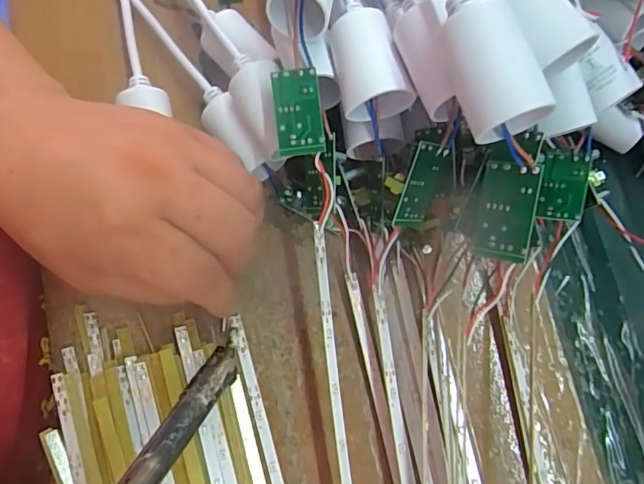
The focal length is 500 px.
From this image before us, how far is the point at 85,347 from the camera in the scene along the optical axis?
0.259m

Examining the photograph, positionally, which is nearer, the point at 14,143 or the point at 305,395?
the point at 14,143

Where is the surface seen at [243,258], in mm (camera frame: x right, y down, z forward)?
(-36, 8, 230)

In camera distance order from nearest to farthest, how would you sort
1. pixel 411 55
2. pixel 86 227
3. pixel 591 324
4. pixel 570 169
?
pixel 86 227 → pixel 411 55 → pixel 570 169 → pixel 591 324

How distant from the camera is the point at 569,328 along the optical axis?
26.5 centimetres

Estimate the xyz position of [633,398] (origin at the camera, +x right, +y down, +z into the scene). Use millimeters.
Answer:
(160, 81, 258)

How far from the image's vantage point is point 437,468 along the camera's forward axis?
9.81 inches

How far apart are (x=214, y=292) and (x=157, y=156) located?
63 mm

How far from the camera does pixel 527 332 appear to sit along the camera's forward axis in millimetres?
261

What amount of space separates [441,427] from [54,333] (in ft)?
0.675

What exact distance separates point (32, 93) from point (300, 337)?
0.169 metres

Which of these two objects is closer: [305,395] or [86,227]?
[86,227]

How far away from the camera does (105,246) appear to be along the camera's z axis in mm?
192

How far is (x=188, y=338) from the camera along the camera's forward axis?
26.0 centimetres

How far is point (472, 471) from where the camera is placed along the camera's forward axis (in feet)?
0.820

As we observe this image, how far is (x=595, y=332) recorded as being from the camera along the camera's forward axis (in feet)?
0.869

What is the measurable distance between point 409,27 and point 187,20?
152 mm

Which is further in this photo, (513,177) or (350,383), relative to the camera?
(350,383)

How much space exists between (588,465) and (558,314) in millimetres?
75

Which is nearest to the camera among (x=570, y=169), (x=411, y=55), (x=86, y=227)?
(x=86, y=227)

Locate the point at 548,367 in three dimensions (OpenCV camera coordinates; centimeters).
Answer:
(11.6, 6.5, 25.8)

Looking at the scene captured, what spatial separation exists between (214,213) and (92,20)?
17.4 centimetres

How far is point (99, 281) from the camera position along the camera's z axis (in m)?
0.219
